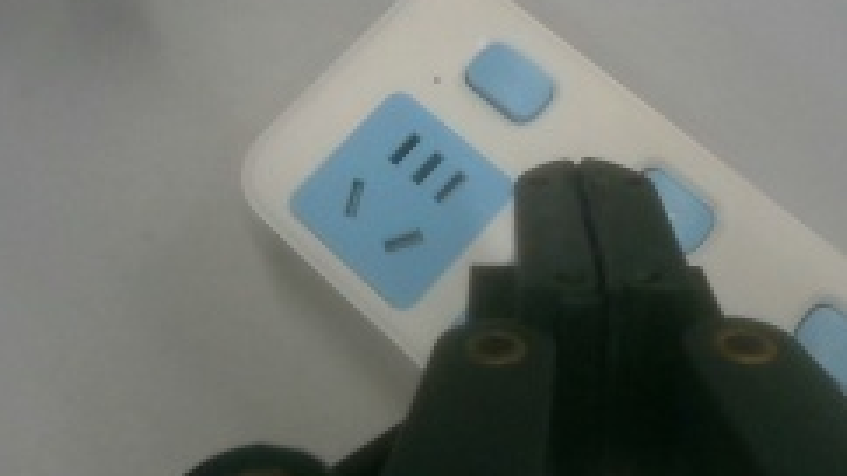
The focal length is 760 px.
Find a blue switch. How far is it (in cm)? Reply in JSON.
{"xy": [509, 78], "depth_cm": 15.8}
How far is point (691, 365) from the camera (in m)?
0.071
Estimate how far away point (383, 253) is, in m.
0.150
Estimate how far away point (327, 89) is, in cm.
16.1
